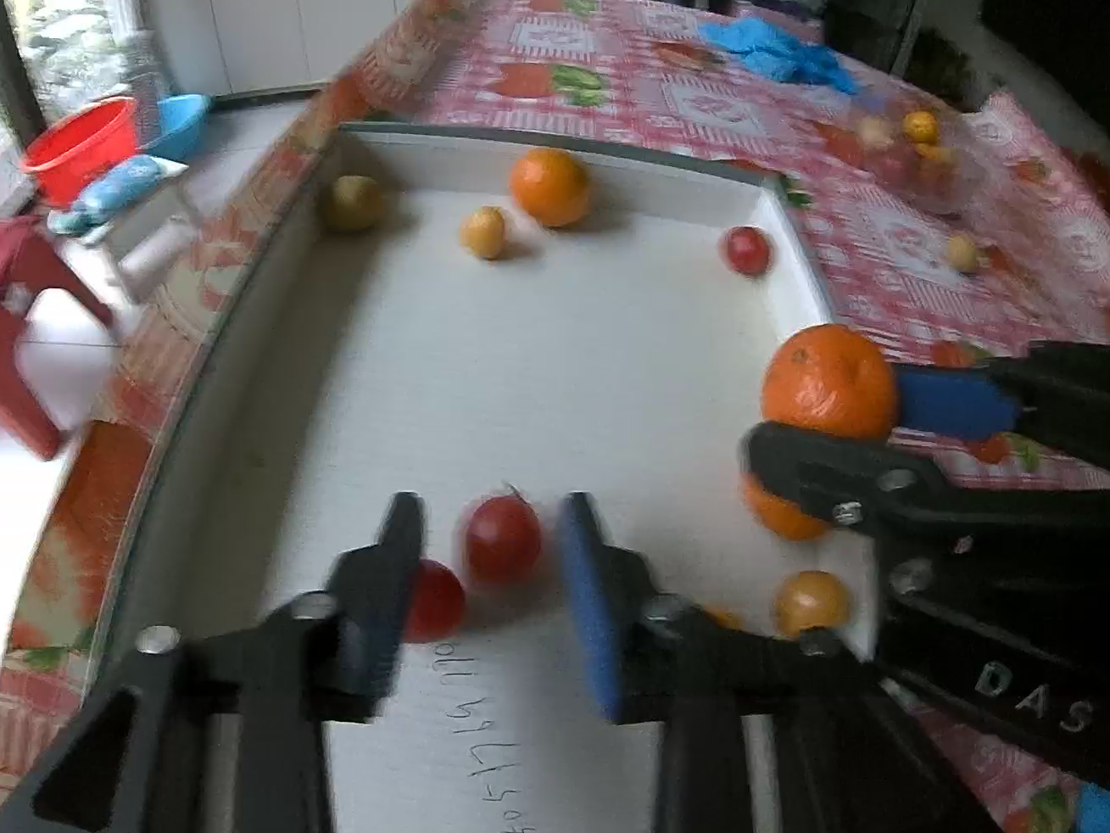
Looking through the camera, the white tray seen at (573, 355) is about 0.187 meters away.
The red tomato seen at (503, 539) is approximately 0.020 meters in width.
